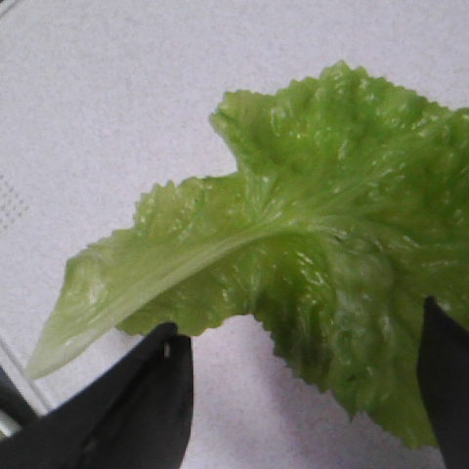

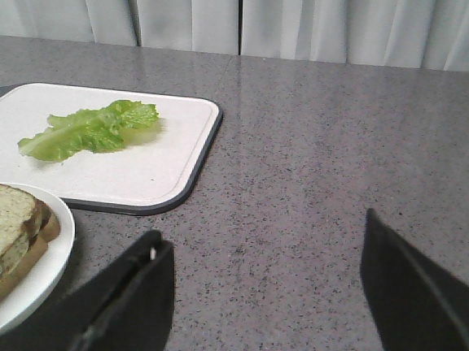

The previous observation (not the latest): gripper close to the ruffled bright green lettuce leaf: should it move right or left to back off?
Left.

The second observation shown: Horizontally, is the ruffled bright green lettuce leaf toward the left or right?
Left.

